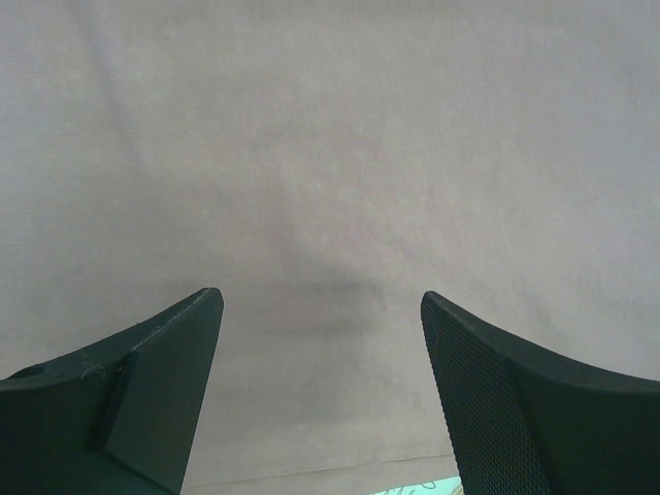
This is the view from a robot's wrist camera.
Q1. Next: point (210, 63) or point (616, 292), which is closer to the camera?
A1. Point (210, 63), I think.

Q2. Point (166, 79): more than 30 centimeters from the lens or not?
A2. no

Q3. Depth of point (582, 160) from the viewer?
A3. Depth: 21 centimeters.

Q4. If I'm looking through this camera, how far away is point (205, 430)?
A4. Point (205, 430) sits about 19 centimeters away.

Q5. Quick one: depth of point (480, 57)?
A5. Around 19 centimeters.

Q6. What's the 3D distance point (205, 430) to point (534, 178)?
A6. approx 20 centimeters

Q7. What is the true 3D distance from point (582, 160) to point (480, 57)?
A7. They're about 8 centimeters apart.

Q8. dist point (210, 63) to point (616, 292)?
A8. I'd say 24 centimeters.

